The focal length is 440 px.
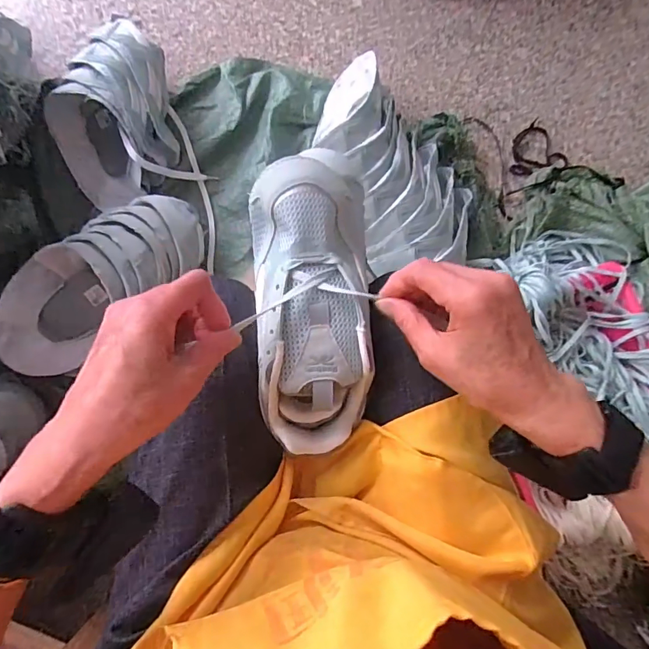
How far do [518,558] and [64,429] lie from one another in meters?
0.325

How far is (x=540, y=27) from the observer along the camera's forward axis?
89.8cm

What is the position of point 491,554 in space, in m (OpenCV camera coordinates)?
(0.125, 0.174, 0.334)

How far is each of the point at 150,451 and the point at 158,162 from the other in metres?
0.574

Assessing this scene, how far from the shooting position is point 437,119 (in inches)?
31.65

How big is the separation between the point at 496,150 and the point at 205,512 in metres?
0.806

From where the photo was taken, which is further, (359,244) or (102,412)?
(359,244)

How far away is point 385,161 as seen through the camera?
2.262ft

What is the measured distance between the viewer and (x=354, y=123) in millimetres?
691

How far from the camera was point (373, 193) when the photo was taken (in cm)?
67.8

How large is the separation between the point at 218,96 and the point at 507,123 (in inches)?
21.53

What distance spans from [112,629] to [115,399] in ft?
0.707

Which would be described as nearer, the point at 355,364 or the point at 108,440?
the point at 108,440

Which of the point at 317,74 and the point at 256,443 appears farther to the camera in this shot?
the point at 317,74

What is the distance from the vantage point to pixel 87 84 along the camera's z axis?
68.2 centimetres

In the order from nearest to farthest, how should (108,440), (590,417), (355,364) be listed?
(108,440), (590,417), (355,364)

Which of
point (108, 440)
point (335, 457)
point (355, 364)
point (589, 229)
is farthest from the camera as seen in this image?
point (589, 229)

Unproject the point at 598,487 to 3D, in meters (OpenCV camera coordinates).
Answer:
(0.172, 0.103, 0.283)

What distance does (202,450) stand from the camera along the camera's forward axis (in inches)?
13.76

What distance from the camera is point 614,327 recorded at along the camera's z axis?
2.286ft

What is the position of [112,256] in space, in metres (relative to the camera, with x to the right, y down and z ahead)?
(-0.305, -0.097, 0.622)

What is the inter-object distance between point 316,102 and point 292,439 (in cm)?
68.0

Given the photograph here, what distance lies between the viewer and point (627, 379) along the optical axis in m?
0.699
